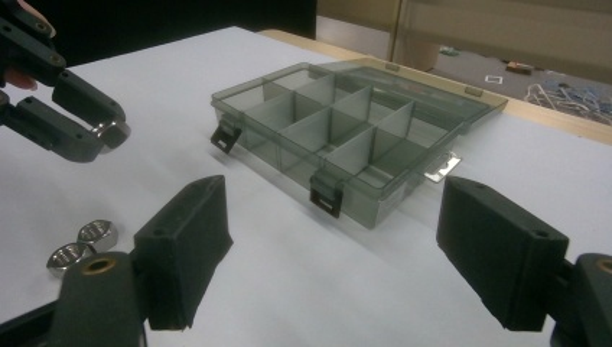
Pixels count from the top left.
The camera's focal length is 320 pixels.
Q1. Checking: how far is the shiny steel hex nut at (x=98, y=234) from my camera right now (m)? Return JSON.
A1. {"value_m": 0.210}

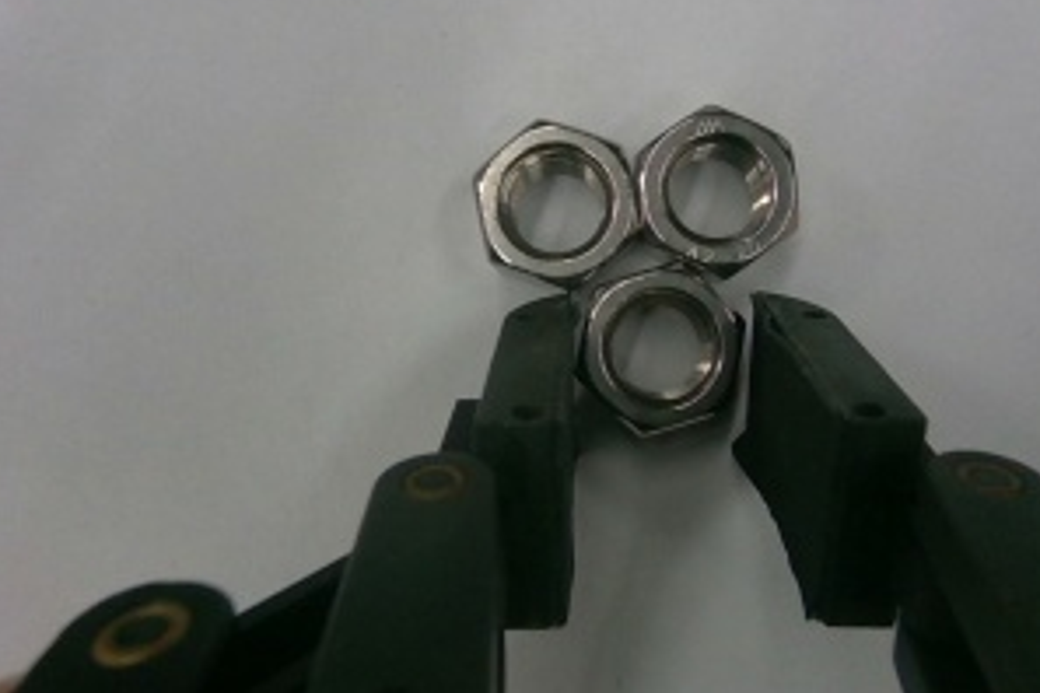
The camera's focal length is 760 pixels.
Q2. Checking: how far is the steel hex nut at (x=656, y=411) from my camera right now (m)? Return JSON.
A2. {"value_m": 0.091}

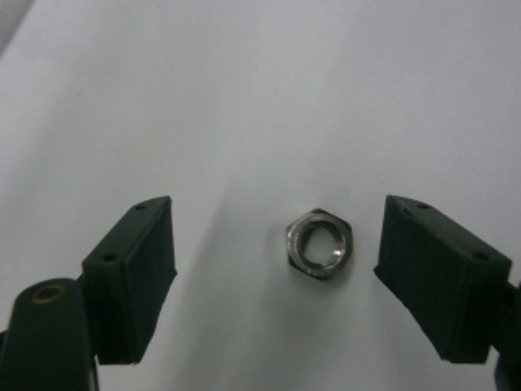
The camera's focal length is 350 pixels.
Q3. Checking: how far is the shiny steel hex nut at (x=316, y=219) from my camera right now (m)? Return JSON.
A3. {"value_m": 0.120}

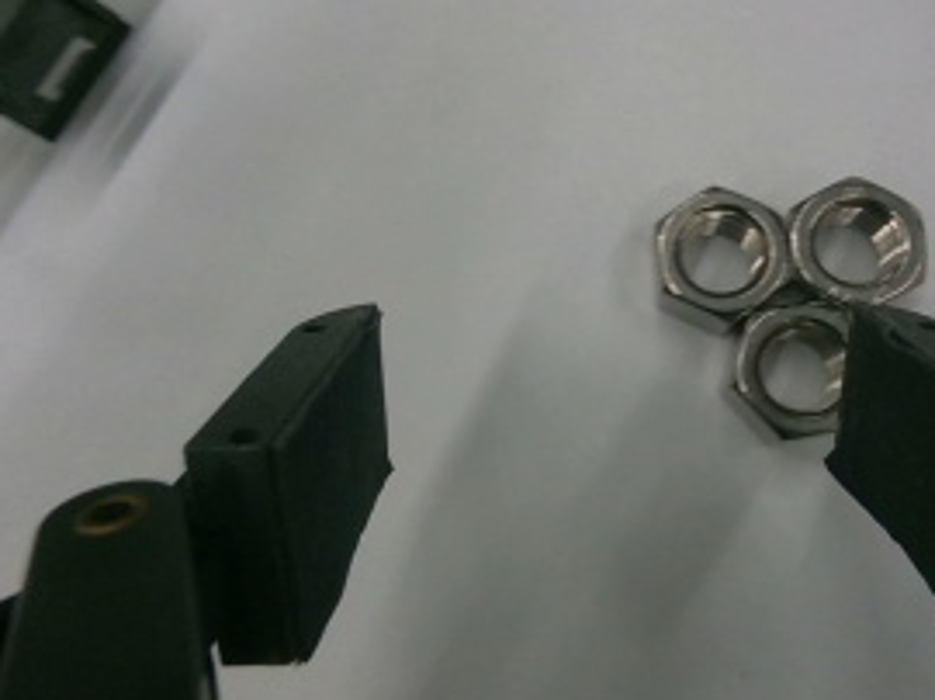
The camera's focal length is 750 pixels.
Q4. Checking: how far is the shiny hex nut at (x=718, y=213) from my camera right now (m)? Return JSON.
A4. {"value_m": 0.127}

